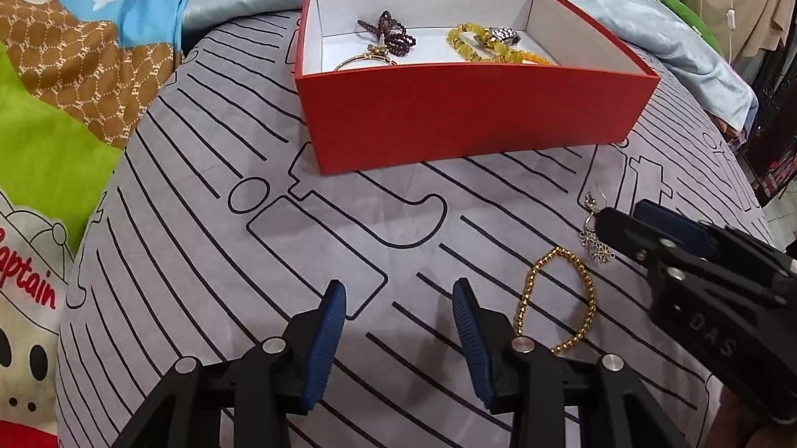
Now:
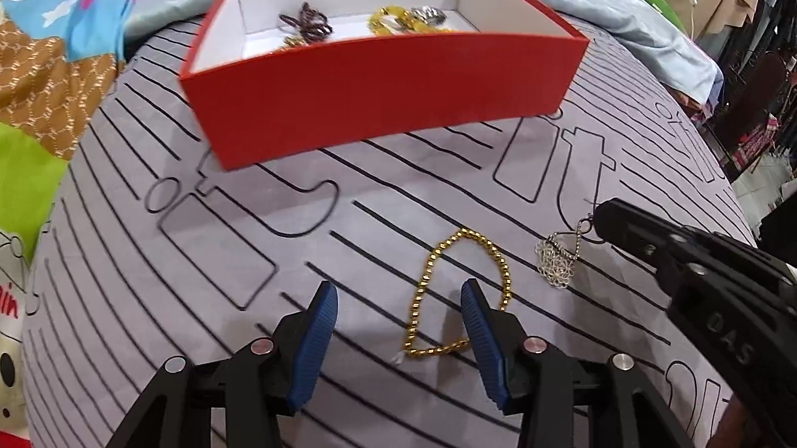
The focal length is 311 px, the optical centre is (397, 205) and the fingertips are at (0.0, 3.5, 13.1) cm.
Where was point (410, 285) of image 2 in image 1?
[515, 297]
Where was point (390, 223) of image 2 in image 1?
[495, 239]
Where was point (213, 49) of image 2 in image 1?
[309, 49]
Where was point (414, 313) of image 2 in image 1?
[519, 322]
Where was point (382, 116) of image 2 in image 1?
[476, 135]
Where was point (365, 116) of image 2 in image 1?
[461, 134]
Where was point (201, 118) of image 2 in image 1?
[308, 121]
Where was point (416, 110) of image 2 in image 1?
[506, 132]
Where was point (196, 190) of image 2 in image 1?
[289, 193]
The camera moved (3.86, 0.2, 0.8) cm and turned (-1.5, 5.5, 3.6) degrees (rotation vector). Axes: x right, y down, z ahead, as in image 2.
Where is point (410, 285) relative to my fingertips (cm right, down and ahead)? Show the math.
In image 1: (515, 297)
Lens distortion: too large to triangulate
Depth ≈ 13.2 cm
Right of the camera = (x - centre x) · depth / focal length = (410 - 397) · 13.2 / 311 = 0.6 cm
Down from the camera = (y - centre y) · depth / focal length = (285 - 205) · 13.2 / 311 = 3.4 cm
From the fingertips = (right, down, depth) - fingertips = (0.6, 3.4, 13.2) - (0.0, 3.5, 13.1) = (0.6, -0.1, 0.1) cm
Between the fingers? yes
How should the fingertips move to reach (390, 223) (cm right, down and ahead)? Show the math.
In image 1: (495, 239)
Lens distortion: small
Without the rotation = (495, 239) rotated by (1.5, -5.5, -3.6) degrees = (465, 225)
Parallax in x = 465 - 390 = 75 px
Pixels from centre = 465 - 397 = 68 px
Depth = (focal length · move right - pixels from centre · move ahead) / parallax = (311 · 3.86 - 68 · 0.8) / 75 = (1200.46 - 54.4) / 75 = 1146.06 / 75 = 15.3 cm
Right of the camera = (x - centre x) · depth / focal length = (390 - 397) · 15.3 / 311 = -0.3 cm
Down from the camera = (y - centre y) · depth / focal length = (223 - 205) · 15.3 / 311 = 0.9 cm
From the fingertips = (right, down, depth) - fingertips = (-0.3, 0.9, 15.3) - (0.0, 3.5, 13.1) = (-0.3, -2.6, 2.2) cm
Between the fingers? no
